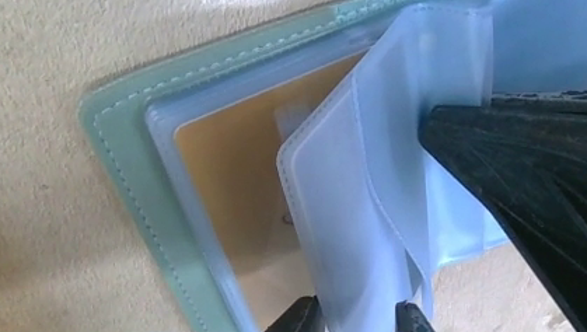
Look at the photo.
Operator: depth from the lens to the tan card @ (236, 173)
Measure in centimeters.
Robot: 15.2 cm
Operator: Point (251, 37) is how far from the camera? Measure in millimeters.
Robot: 133 mm
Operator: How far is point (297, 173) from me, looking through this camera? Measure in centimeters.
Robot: 11.6 cm
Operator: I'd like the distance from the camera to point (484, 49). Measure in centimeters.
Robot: 15.2 cm
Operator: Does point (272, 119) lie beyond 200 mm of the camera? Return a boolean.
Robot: false
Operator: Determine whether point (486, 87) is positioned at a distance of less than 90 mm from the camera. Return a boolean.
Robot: false
